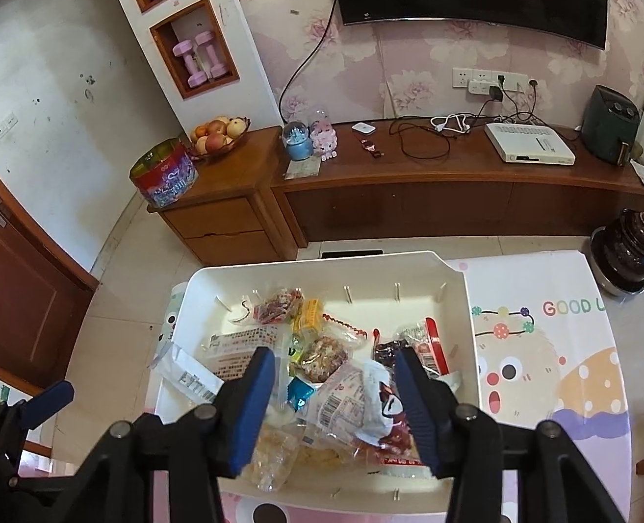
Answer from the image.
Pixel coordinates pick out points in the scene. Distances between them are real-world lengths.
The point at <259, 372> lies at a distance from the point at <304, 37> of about 121.5 centimeters.
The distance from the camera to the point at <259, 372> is 9.9 centimeters.
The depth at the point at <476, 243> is 113.8 centimeters.
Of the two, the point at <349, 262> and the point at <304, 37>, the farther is the point at <304, 37>.
